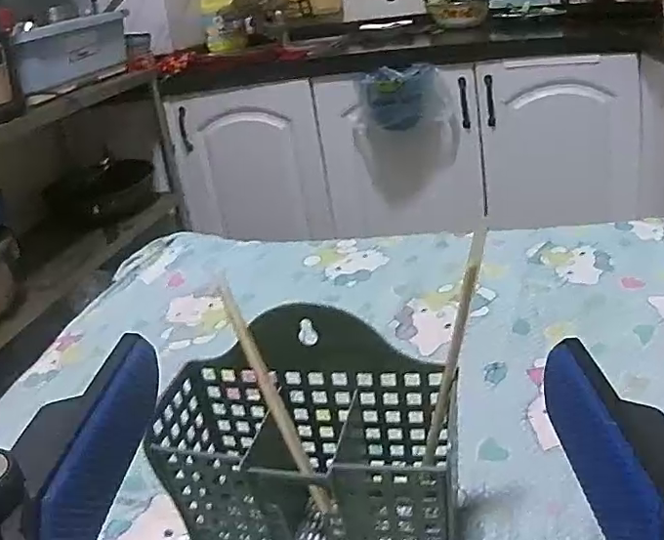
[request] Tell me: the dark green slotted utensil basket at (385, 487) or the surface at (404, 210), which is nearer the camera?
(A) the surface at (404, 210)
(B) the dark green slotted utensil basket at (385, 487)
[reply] (B) the dark green slotted utensil basket at (385, 487)
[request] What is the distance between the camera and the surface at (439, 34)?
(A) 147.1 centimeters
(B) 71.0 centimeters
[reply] (A) 147.1 centimeters
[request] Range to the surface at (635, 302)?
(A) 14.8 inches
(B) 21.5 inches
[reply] (B) 21.5 inches
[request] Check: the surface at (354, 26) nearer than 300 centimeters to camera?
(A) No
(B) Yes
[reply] (B) Yes
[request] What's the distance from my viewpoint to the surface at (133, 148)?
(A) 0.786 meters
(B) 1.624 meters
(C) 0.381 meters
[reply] (B) 1.624 meters
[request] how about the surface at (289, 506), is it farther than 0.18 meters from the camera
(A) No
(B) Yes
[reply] (B) Yes
